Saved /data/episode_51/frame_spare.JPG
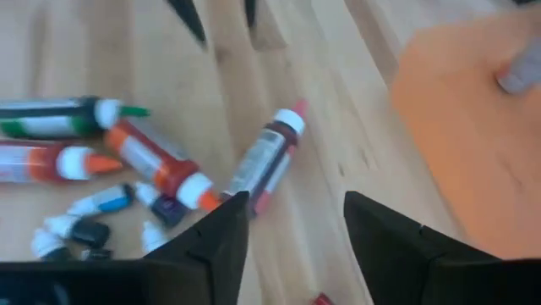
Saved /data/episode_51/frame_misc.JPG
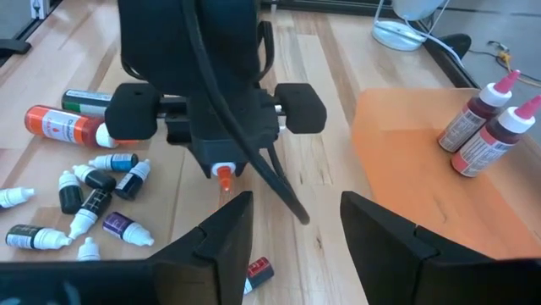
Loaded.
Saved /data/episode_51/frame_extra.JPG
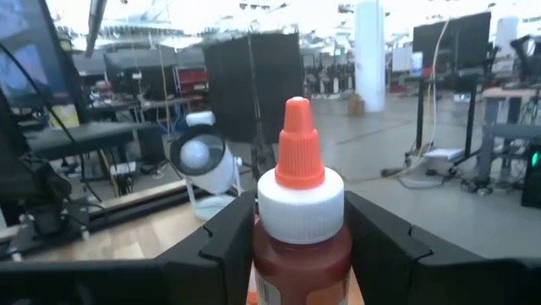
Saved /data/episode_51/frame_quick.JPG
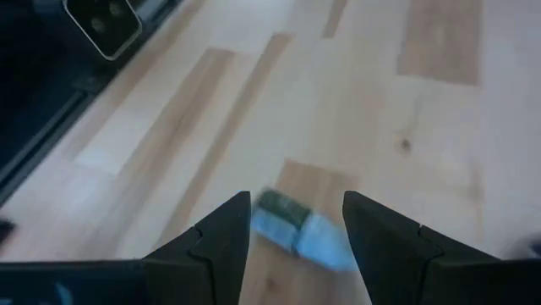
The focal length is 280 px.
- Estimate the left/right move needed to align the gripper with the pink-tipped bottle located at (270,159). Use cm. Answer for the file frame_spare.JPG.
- left 1.2 centimeters
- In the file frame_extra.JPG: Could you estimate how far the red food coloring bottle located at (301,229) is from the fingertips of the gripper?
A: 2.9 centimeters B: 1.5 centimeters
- A: 2.9 centimeters
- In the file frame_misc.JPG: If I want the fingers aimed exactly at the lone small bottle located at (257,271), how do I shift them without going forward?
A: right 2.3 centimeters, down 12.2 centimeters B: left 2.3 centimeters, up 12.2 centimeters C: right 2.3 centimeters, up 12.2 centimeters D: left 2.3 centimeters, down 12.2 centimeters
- D: left 2.3 centimeters, down 12.2 centimeters
